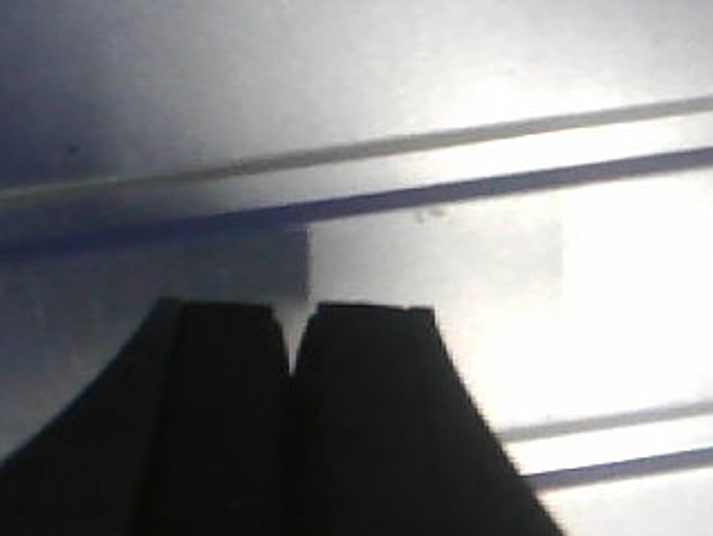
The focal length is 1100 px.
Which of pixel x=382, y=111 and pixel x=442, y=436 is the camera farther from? Pixel x=382, y=111 is deeper.
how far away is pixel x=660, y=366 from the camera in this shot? Its depth is about 17.6 centimetres.
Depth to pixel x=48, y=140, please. Roughly 14.9 centimetres.
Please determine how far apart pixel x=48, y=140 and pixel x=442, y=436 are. ~7.9 centimetres
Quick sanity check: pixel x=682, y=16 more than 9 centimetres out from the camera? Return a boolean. True
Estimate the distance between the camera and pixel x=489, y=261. 16.6 centimetres from the camera.
